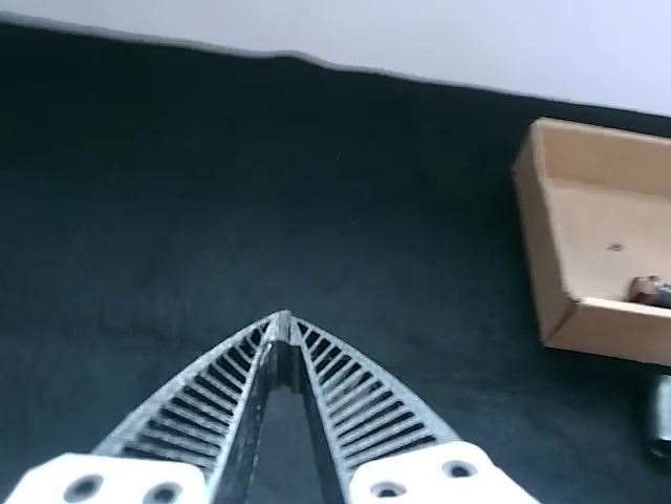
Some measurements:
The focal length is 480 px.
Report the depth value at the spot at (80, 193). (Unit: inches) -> 13.0 in
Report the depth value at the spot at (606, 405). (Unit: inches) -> 10.9 in
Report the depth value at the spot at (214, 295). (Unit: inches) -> 11.4 in
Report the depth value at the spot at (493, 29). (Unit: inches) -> 17.4 in
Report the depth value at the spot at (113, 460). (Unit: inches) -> 2.9 in
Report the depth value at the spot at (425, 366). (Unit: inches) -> 10.9 in
